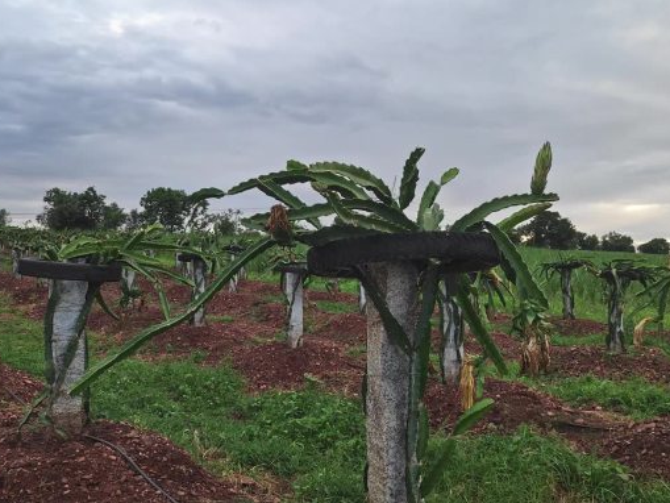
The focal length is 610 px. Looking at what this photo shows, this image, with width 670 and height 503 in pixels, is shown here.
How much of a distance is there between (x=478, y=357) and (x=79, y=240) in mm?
2586

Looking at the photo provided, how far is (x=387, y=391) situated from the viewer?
2.27 metres

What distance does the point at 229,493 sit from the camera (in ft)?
11.8

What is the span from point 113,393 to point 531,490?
4654 millimetres

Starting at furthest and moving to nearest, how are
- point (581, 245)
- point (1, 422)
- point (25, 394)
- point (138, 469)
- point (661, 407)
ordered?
point (581, 245)
point (661, 407)
point (25, 394)
point (1, 422)
point (138, 469)

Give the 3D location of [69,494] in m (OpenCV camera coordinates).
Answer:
(-1.32, 1.21, 3.01)

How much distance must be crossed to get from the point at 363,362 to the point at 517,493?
4711mm

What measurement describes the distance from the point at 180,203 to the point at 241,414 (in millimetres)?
4157

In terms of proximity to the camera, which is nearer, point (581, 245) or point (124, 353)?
point (124, 353)

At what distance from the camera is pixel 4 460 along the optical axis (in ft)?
10.8

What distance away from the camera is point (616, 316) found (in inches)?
373

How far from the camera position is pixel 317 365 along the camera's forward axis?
8.16 metres

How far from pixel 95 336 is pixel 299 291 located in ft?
15.0

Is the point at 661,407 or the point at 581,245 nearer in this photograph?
the point at 661,407

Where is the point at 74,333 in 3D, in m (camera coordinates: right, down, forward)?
(-1.55, 0.49, 3.60)

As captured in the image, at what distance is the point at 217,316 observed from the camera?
13804 millimetres

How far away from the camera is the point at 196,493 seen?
340cm

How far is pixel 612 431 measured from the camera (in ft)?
17.7

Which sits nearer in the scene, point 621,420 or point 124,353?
point 124,353

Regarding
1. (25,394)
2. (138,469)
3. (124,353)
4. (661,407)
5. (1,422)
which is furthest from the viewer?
(661,407)

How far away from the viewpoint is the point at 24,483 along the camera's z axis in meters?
3.06

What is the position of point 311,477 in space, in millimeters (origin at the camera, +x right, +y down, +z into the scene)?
(-168, 1600, 4316)

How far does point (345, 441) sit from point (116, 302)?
37.6 feet
